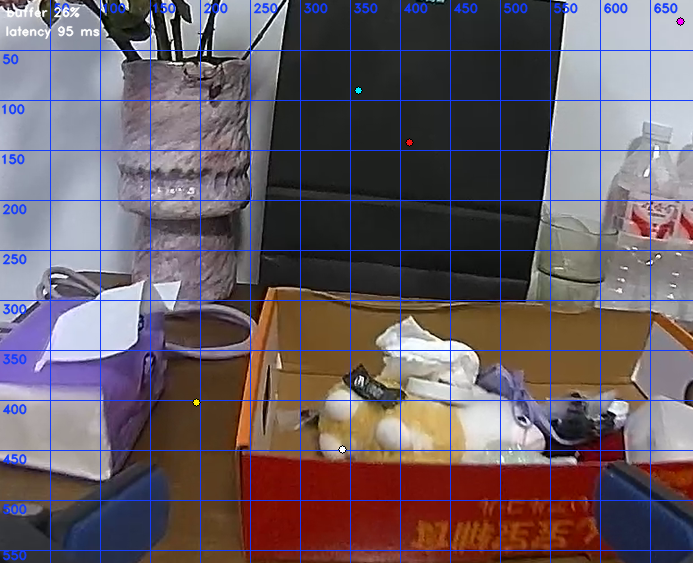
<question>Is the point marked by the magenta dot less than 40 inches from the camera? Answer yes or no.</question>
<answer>Yes.</answer>
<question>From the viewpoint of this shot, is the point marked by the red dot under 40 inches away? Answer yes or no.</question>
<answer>Yes.</answer>
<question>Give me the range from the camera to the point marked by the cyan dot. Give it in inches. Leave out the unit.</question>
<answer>22.7</answer>
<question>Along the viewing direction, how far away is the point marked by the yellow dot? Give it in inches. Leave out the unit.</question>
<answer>18.7</answer>
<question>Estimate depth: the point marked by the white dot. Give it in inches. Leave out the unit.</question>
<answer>15.6</answer>
